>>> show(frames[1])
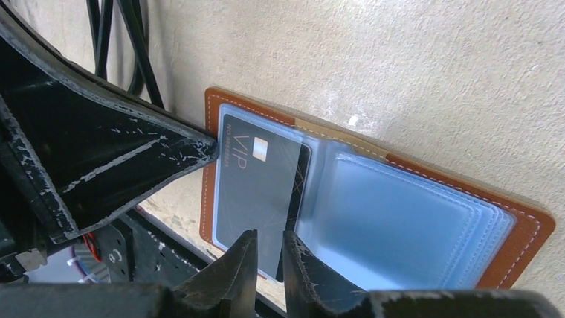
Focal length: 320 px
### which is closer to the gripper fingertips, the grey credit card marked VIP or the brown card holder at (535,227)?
the grey credit card marked VIP

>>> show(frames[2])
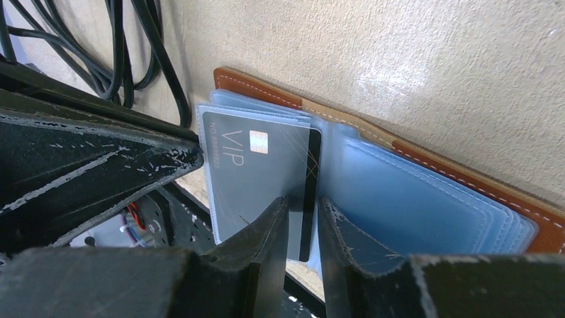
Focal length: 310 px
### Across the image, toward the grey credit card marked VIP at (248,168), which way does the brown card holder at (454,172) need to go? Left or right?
left

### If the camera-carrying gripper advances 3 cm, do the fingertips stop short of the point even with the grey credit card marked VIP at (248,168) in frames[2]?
no

